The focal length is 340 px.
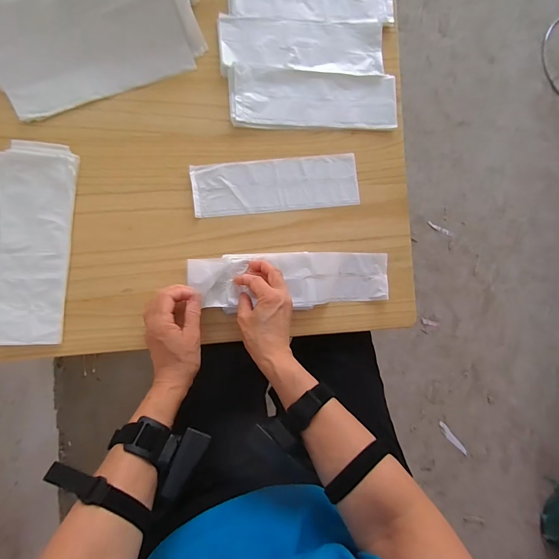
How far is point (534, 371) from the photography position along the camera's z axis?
1.032 metres

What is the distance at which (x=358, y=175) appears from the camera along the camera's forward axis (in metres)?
0.513

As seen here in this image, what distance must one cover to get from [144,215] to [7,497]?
69.9 cm

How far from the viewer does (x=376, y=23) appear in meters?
0.511

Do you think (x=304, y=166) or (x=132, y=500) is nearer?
(x=132, y=500)

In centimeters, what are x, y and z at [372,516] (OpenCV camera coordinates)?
(8.3, 21.2, 30.0)

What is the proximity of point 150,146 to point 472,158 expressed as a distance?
3.211 ft

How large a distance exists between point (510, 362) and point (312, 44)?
1037 mm

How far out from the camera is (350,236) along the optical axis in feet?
1.677

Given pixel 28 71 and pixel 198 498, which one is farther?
pixel 28 71

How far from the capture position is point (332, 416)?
1.140ft

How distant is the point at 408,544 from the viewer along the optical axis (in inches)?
10.76

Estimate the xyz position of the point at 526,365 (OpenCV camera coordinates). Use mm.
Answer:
(760, 263, 1030)

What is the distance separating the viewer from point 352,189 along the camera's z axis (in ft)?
1.668

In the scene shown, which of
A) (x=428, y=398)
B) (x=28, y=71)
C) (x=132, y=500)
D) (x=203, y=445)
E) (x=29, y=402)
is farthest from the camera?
(x=428, y=398)

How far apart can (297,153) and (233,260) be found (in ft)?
0.614

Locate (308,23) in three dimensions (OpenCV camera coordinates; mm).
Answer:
(43, -382, 502)

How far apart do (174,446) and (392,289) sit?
36.2 centimetres

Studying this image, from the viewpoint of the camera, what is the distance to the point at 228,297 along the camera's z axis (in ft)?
1.525

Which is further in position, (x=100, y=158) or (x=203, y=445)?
(x=100, y=158)

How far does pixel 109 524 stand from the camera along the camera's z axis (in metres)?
0.299

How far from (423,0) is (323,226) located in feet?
3.192

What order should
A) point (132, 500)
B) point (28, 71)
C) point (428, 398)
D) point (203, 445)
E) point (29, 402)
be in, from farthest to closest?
1. point (428, 398)
2. point (29, 402)
3. point (28, 71)
4. point (203, 445)
5. point (132, 500)
